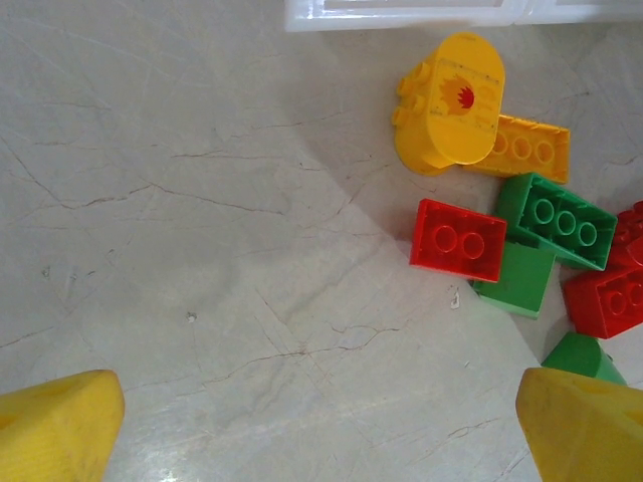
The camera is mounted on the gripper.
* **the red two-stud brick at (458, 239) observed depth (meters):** 0.19
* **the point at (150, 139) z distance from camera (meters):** 0.17
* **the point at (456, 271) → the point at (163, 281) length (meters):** 0.13
